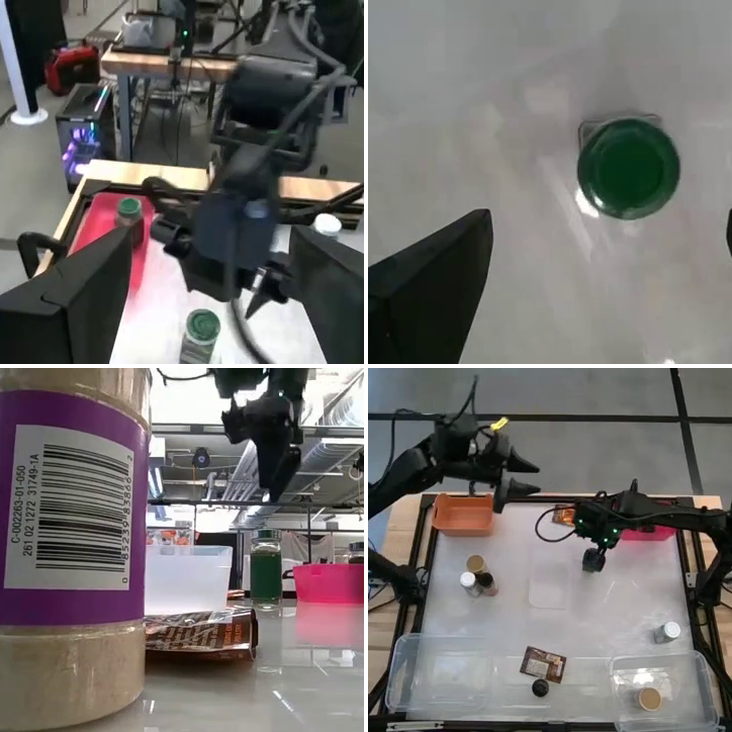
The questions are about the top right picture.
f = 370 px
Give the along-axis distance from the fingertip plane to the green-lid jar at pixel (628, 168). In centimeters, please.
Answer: 4.0
